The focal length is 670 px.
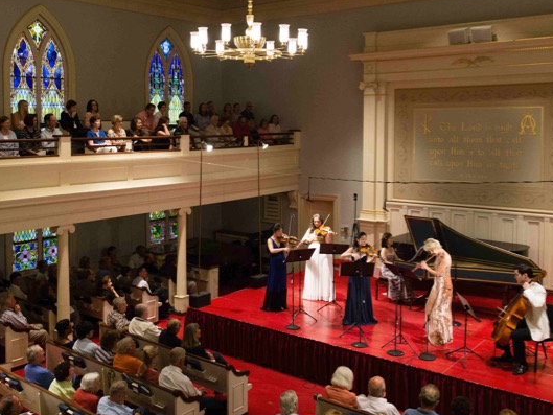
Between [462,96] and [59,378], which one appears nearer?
[59,378]

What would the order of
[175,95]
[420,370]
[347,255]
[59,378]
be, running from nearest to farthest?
[59,378]
[420,370]
[347,255]
[175,95]

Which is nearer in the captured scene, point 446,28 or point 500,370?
point 500,370

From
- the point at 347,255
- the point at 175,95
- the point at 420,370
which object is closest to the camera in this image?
the point at 420,370

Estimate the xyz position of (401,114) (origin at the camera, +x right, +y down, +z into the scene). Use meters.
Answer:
(3.13, -2.33, 17.12)

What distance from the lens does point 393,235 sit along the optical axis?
17.3m

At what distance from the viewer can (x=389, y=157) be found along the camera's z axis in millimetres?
17342

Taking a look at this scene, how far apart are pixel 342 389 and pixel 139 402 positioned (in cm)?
293

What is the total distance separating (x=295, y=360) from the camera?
12.1m

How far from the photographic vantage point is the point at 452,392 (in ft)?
33.6

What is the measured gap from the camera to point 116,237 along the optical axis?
17.9 metres

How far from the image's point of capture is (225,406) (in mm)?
10132

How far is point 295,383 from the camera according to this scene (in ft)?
38.8

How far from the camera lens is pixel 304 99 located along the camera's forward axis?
742 inches

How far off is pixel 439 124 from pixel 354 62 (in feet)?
9.40

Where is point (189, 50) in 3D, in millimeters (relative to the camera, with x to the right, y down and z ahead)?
(-2535, -4573, 19519)

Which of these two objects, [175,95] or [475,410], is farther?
[175,95]

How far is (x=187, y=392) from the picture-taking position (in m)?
9.25

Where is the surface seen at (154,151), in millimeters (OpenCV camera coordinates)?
(-2729, -1260, 14847)

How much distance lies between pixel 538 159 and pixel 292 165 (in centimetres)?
644

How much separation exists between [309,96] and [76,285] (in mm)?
8171

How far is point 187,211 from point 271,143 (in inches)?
158

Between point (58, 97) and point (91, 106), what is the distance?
2.45m
